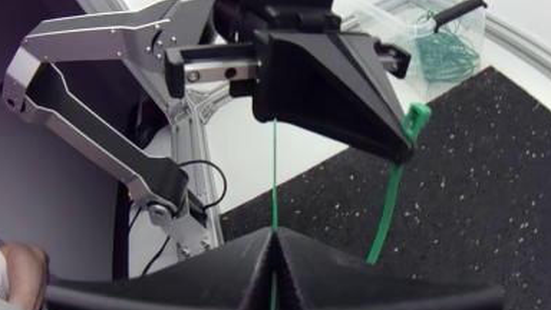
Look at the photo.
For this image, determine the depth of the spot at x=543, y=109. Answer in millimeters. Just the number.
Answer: 405
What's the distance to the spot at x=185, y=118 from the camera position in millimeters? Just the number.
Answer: 787
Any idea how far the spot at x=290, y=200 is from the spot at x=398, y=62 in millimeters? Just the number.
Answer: 348
